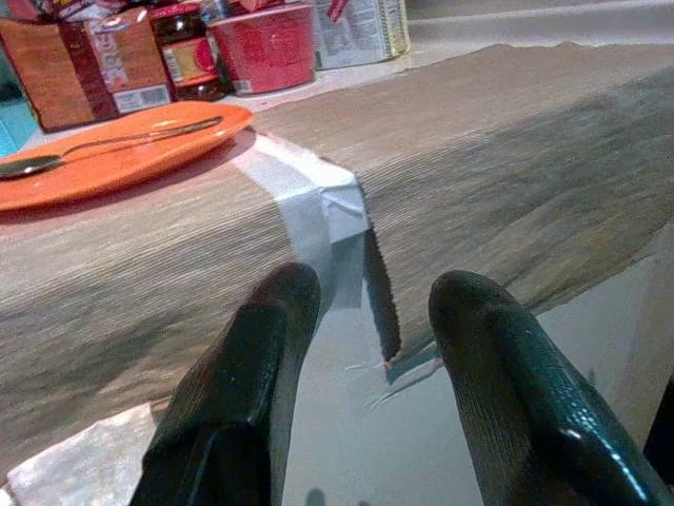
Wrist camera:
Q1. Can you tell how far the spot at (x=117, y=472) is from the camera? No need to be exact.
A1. 0.21 metres

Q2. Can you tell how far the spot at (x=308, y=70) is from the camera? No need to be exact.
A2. 0.50 metres

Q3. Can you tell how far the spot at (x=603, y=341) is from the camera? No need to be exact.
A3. 0.46 metres

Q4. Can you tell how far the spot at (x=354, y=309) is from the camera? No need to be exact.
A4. 0.27 metres

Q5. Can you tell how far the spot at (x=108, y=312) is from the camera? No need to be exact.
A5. 0.18 metres

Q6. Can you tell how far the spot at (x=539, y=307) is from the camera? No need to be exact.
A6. 0.36 metres

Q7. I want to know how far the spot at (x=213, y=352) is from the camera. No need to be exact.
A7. 0.07 metres

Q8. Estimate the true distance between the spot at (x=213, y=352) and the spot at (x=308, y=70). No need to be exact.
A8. 0.49 metres

